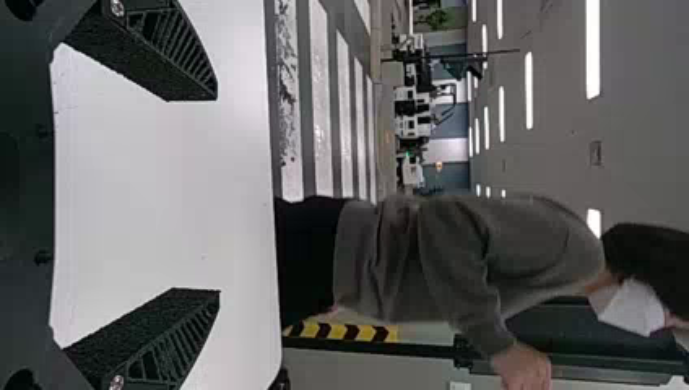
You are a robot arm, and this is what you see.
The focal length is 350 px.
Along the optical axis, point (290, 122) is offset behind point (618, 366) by 141 centimetres.
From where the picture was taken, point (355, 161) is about 475 centimetres away.
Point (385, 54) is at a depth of 660 centimetres.
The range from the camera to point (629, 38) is 299 centimetres.
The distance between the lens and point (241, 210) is 55 centimetres.
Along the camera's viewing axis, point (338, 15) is 407 centimetres out.
